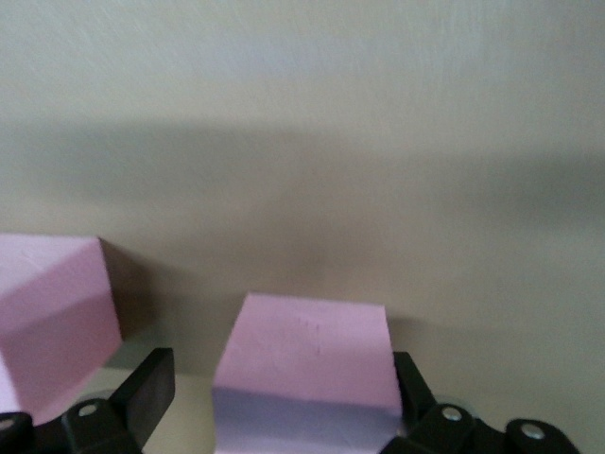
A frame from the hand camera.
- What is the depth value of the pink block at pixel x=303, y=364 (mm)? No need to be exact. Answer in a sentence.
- It's roughly 131 mm from the lens.
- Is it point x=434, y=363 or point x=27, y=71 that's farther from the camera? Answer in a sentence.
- The farther one is point x=434, y=363.
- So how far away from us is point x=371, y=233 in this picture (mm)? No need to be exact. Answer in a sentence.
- It's 152 mm away.
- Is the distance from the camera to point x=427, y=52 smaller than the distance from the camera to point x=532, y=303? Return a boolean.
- True
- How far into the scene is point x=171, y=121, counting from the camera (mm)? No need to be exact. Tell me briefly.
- 144 mm.
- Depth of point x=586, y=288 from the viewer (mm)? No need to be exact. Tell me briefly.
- About 151 mm.
